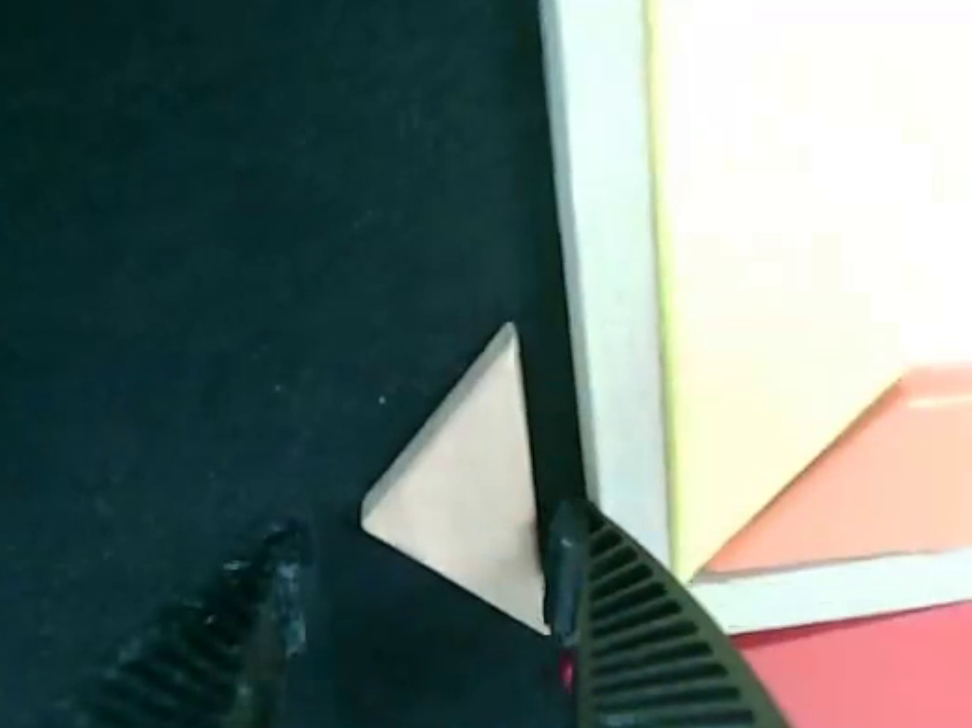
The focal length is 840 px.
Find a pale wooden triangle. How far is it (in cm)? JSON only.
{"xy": [451, 505], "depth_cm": 12.6}
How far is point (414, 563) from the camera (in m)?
0.13
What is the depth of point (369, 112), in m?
0.10
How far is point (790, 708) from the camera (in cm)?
14.1
